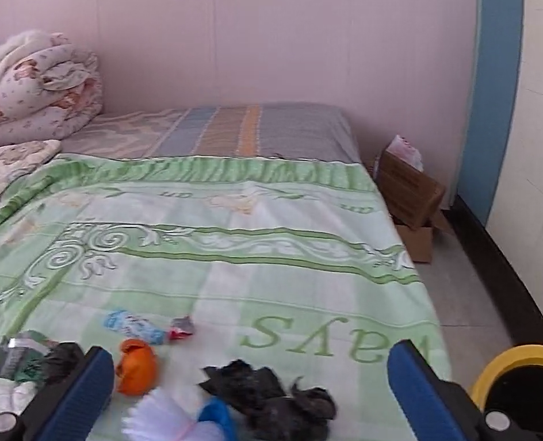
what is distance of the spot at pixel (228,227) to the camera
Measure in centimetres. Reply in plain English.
The spot at pixel (228,227) has a depth from the camera of 60 centimetres.
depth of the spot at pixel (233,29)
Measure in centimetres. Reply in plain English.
The spot at pixel (233,29) sits 143 centimetres from the camera.
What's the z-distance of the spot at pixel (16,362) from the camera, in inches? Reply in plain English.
The camera sees the spot at pixel (16,362) at a depth of 11 inches.
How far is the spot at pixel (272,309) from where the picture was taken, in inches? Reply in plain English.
The range from the camera to the spot at pixel (272,309) is 16 inches.
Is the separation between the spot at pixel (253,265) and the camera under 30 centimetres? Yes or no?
No.
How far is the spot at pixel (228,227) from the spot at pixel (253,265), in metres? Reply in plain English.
The segment joining the spot at pixel (228,227) and the spot at pixel (253,265) has a length of 0.13 metres.
